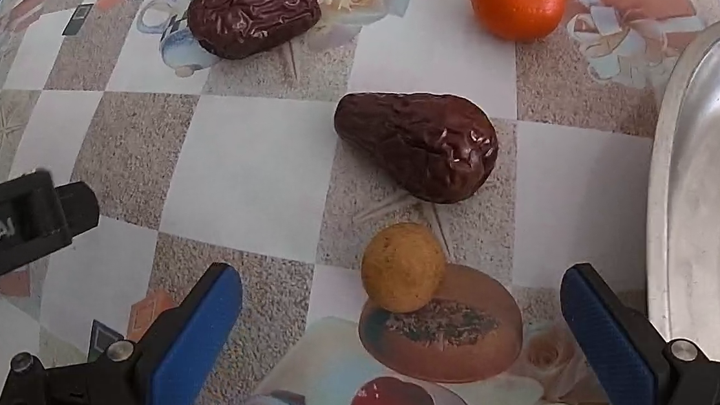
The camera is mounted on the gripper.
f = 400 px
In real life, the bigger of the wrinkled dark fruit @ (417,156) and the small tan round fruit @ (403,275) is the wrinkled dark fruit.
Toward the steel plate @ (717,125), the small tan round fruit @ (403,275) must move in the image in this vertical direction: up.
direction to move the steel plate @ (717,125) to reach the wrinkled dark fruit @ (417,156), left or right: left
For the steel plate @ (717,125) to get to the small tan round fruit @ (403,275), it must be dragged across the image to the left.
